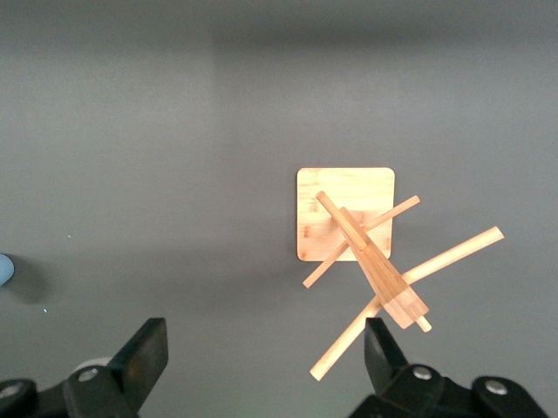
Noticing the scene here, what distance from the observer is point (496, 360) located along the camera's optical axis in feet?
2.046

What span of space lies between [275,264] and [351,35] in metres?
0.399

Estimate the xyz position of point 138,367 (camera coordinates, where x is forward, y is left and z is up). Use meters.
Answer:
(0.122, 0.052, -0.058)

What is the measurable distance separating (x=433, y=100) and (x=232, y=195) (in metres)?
0.367

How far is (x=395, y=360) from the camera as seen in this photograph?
4.52 inches

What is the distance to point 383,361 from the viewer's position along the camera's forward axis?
0.119 m

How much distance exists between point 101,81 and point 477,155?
63.6 cm

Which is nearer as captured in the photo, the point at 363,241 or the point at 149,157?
the point at 363,241

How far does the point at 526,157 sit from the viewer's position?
1.829 feet

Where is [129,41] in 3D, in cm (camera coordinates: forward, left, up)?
(54.1, 24.6, 27.4)

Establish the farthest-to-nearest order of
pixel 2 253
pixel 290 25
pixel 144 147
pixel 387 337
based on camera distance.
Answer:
pixel 2 253
pixel 144 147
pixel 290 25
pixel 387 337

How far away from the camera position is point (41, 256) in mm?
609

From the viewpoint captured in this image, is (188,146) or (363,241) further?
(188,146)

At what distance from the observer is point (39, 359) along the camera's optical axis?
0.646 metres

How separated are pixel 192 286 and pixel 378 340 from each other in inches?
20.91

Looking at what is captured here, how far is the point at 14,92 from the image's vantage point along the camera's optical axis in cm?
56.0

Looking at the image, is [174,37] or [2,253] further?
[2,253]

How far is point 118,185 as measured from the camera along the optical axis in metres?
0.583

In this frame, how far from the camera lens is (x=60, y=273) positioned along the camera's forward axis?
2.014 feet

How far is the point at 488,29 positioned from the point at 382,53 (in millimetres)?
168

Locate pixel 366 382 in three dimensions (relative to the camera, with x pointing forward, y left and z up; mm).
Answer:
(637, -162, -328)

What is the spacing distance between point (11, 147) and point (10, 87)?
99mm

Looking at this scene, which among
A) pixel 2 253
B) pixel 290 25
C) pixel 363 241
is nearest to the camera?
pixel 363 241
